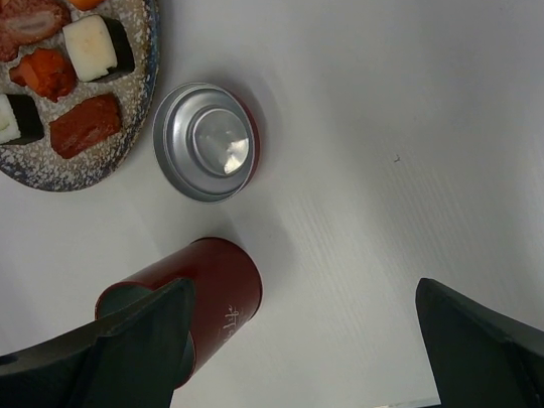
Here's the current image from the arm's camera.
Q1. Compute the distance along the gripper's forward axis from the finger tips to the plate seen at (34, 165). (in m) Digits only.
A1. 0.211

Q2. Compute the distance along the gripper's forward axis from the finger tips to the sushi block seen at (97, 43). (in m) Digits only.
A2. 0.216

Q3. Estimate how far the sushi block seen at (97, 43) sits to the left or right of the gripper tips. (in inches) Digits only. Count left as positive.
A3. 6.1

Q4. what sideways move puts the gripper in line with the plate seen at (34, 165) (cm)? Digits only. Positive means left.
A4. 25.9

